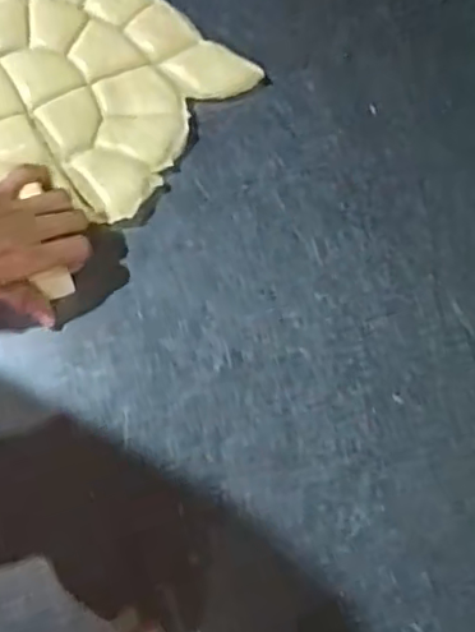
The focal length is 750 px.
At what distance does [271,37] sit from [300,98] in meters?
0.068

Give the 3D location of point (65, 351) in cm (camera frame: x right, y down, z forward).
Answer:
(-13.2, 2.7, 56.6)

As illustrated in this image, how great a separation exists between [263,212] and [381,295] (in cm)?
11.6

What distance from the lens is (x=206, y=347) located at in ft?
1.895

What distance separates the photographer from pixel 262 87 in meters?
0.651

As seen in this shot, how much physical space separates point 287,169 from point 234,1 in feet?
0.562

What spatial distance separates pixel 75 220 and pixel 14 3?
22.4 cm

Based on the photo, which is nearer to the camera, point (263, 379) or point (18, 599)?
point (18, 599)

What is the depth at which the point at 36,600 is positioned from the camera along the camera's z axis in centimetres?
51.6

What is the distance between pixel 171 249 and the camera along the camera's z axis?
0.596 meters

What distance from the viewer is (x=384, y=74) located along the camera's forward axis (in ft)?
2.190

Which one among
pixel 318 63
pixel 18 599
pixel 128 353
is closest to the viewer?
pixel 18 599

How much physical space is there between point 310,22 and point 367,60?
0.062m

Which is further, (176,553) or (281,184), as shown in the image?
(281,184)

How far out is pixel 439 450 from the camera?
0.565m

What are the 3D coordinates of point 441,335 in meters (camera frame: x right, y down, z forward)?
(0.156, 0.014, 0.590)

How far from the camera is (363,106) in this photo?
65.4 centimetres

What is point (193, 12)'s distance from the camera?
2.169ft

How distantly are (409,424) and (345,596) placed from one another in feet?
0.434

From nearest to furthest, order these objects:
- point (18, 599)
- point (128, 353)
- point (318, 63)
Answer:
point (18, 599)
point (128, 353)
point (318, 63)

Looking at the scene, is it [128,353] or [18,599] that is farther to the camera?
[128,353]

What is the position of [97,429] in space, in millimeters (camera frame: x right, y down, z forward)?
(-104, 84, 554)

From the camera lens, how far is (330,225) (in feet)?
2.025
